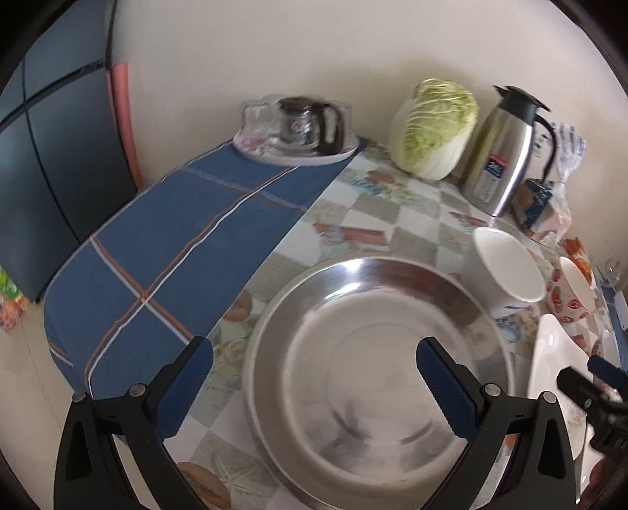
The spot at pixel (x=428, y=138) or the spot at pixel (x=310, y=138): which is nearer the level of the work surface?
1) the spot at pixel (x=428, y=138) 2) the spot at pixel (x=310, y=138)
2)
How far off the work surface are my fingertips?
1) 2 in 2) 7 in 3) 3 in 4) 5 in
3)
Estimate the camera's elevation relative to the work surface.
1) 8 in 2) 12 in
1)
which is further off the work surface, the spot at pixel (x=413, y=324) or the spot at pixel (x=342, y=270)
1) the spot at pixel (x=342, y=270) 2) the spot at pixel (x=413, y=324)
1)
